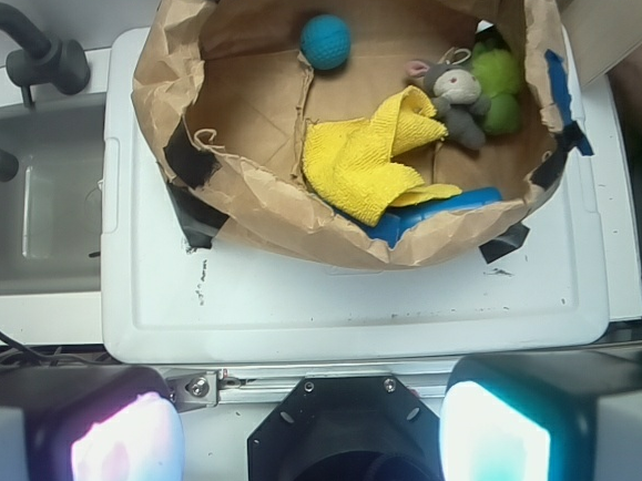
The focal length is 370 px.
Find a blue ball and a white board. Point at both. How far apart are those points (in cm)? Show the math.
Blue ball: pixel (324, 40), depth ≈ 26.8 cm
White board: pixel (347, 299), depth ≈ 28.2 cm
Offset in the image plane ≈ 19.7 cm
Depth offset = 28.2 - 26.8 = 1.4 cm
Total distance = √(offset in the image plane² + depth offset²) = √(19.7² + 1.4²) = 19.7 cm
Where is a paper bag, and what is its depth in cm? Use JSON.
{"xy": [253, 198], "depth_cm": 17.2}
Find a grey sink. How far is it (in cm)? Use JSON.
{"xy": [27, 198], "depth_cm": 38.0}
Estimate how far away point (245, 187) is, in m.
0.171
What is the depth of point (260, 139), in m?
0.295
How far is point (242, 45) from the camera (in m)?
0.301
